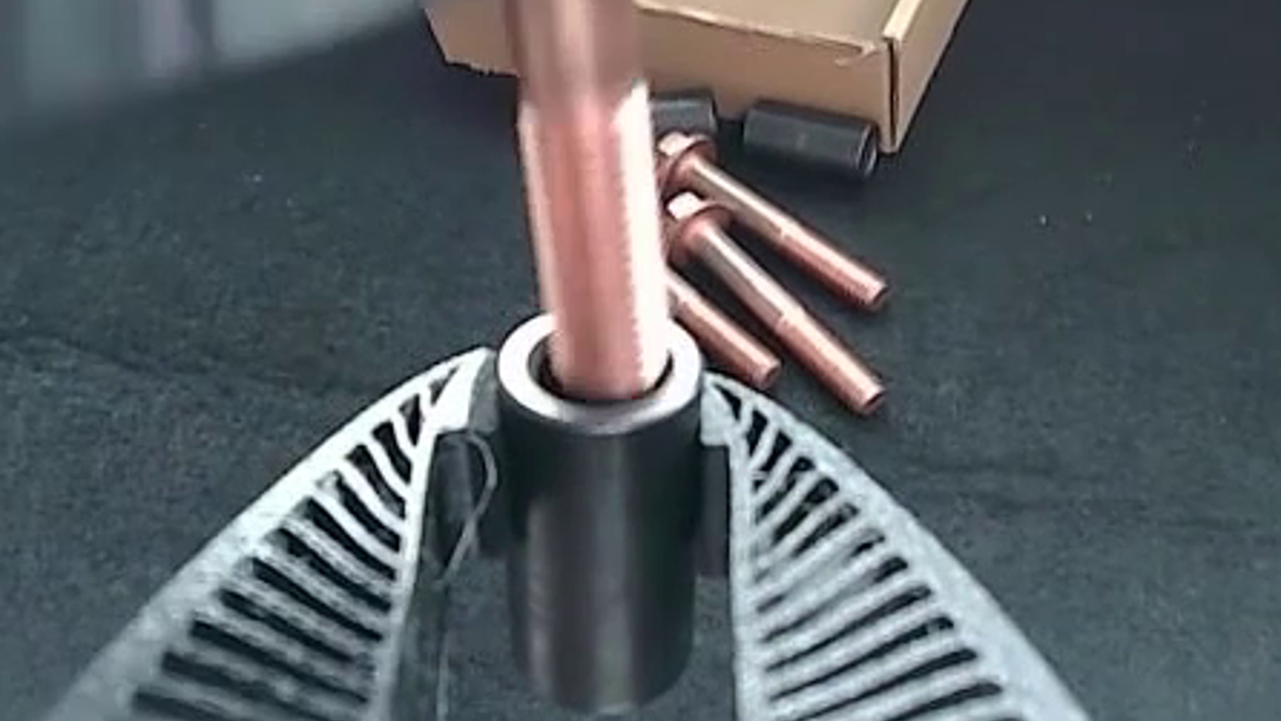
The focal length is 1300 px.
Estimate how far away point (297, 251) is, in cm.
39.7
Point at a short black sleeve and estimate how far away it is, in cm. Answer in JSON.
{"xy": [598, 575], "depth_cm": 12.3}
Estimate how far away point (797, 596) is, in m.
0.10
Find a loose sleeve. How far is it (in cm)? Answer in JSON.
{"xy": [805, 136], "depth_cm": 37.5}
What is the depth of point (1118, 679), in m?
0.27
